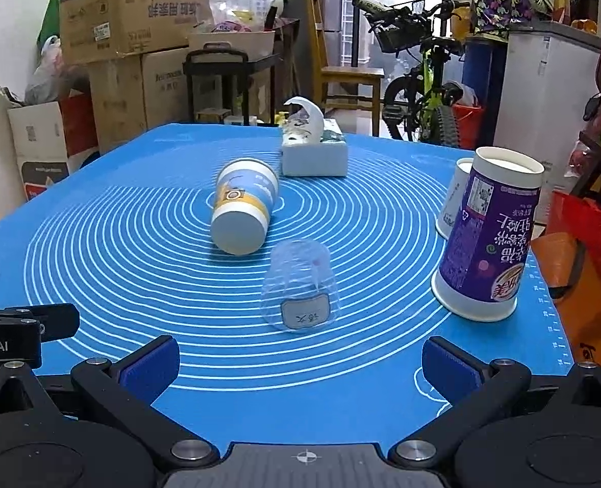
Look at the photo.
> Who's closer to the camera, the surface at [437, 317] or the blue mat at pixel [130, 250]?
The surface at [437, 317] is nearer the lens.
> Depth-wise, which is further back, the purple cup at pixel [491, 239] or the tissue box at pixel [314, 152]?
Looks like the tissue box.
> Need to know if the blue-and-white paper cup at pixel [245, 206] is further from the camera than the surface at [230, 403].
yes
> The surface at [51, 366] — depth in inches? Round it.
That's 9 inches.
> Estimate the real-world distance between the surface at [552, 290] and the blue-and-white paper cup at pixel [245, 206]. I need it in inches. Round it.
Roughly 23 inches.
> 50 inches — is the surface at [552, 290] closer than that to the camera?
yes
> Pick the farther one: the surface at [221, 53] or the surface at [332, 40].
The surface at [332, 40] is the more distant one.
